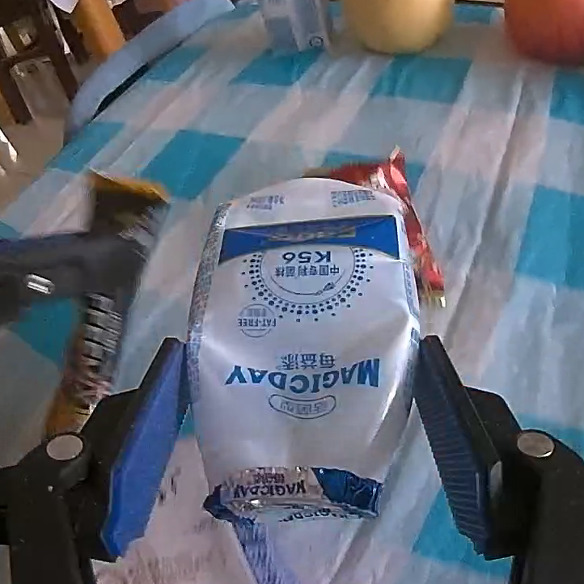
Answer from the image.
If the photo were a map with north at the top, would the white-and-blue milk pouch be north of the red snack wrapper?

no

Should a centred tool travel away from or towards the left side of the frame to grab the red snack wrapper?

away from

